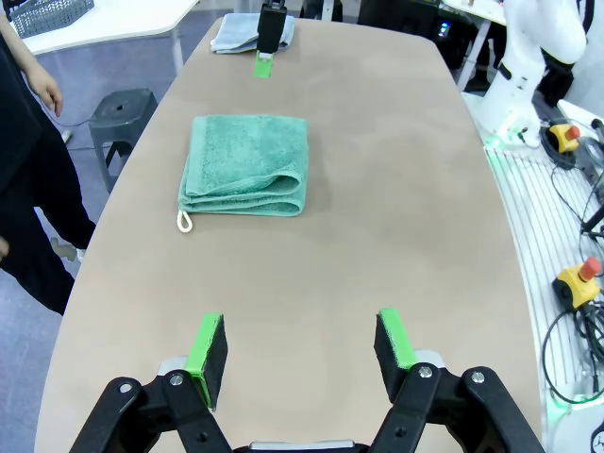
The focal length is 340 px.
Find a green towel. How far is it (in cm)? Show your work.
Location: (246, 166)
Endpoints: (183, 173), (307, 173)
Apparent size = 307 − 183 = 124 px
Actual size ≈ 17.2 cm
Distance from the camera = focal length × actual size / apparent size = 340 × 17.2 / 124 = 47.2 cm
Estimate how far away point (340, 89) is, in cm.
61.2
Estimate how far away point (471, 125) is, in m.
0.592
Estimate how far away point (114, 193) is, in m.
0.448
